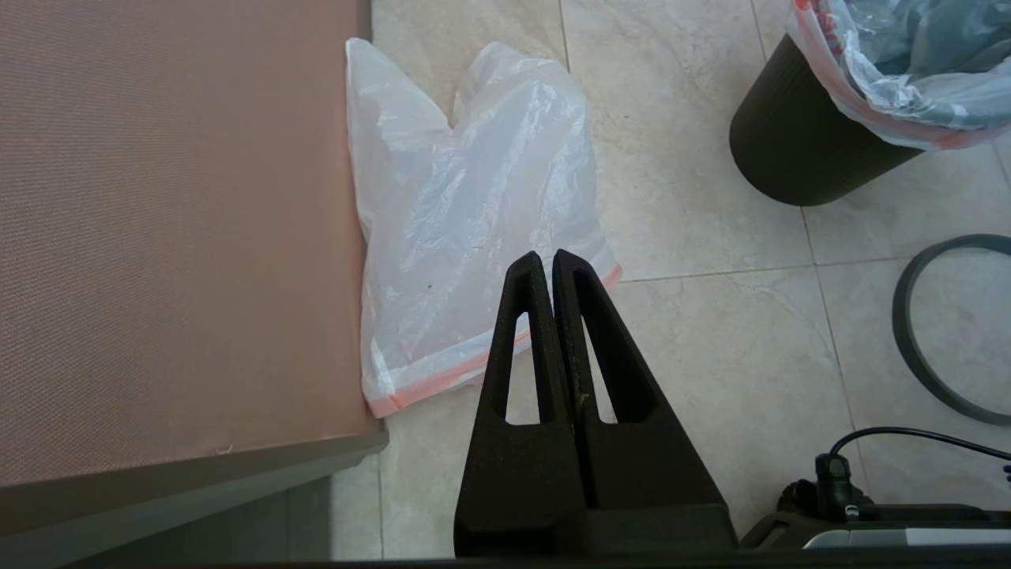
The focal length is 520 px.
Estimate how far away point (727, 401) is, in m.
0.671
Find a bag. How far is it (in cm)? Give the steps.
Position in the image: (475, 190)
Opposite edges: (362, 228), (595, 215)
Size in pixels = √((595 − 362)² + (228 − 215)²) = 233 px
Actual size ≈ 26.9 cm
Depth = focal length × actual size / size in pixels = 520 × 26.9 / 233 = 60.0 cm
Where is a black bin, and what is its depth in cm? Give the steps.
Position in the image: (809, 155)
Opposite edges: (749, 92), (858, 186)
Size in pixels = √((858 − 749)² + (186 − 92)²) = 144 px
Actual size ≈ 18.4 cm
Depth = focal length × actual size / size in pixels = 520 × 18.4 / 144 = 66.4 cm
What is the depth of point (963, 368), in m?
0.681
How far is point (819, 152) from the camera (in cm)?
60.1
